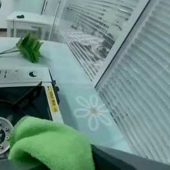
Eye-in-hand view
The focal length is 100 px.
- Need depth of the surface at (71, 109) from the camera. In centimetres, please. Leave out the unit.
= 31.3
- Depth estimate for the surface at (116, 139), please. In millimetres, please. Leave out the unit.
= 289
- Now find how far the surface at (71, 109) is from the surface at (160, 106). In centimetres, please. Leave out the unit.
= 27.4
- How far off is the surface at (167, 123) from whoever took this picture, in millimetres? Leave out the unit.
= 212
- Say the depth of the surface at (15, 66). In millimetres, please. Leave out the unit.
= 354
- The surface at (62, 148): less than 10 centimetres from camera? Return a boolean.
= True
